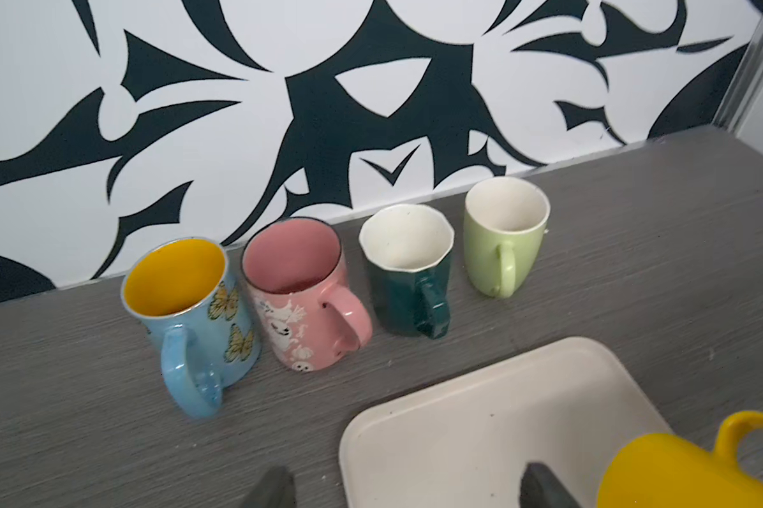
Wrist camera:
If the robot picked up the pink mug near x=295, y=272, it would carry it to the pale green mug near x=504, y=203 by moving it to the right in the frame.
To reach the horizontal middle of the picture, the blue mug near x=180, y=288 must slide right.
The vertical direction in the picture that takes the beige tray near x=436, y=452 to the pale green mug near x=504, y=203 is up.
